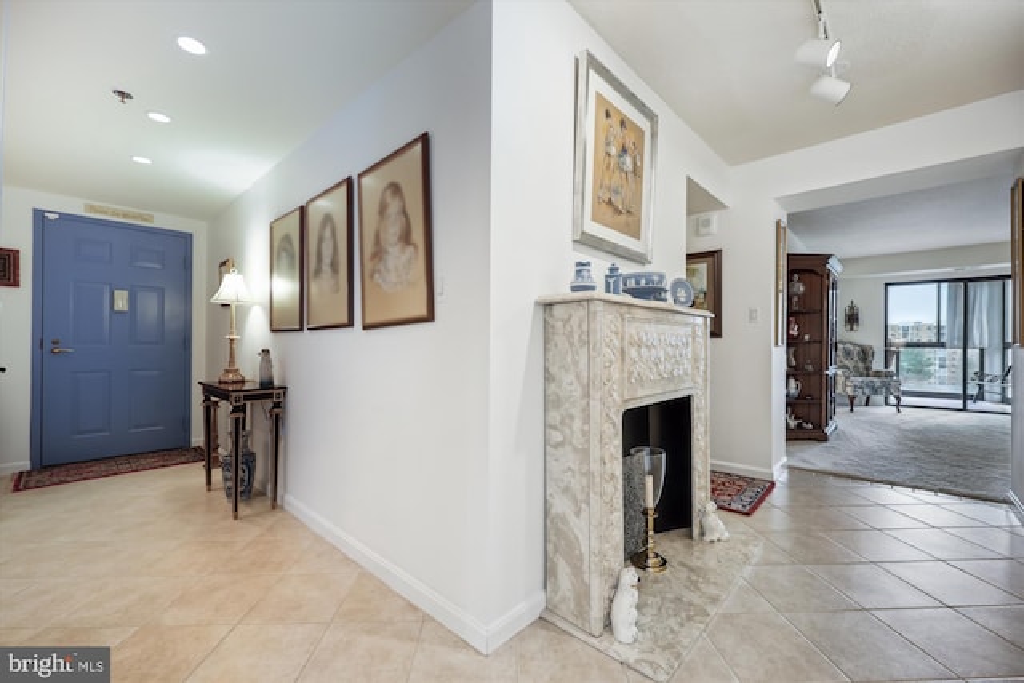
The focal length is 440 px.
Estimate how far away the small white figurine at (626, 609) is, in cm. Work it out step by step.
Edges: (627, 566), (625, 643)
True size ≈ 27.7 cm
Size in pixels = √((627 - 625)² + (643 - 566)²) = 77 px
Distance = focal length × true size / size in pixels = 440 × 27.7 / 77 = 158.3 cm
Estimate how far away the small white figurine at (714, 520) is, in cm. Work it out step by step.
Edges: (710, 500), (715, 542)
True size ≈ 22.6 cm
Size in pixels = √((715 - 710)² + (542 - 500)²) = 42 px
Distance = focal length × true size / size in pixels = 440 × 22.6 / 42 = 236.8 cm
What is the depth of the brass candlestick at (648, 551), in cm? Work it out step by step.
Edges: (654, 508), (636, 568)
True size ≈ 28.9 cm
Size in pixels = √((654 - 636)² + (568 - 508)²) = 63 px
Distance = focal length × true size / size in pixels = 440 × 28.9 / 63 = 201.8 cm
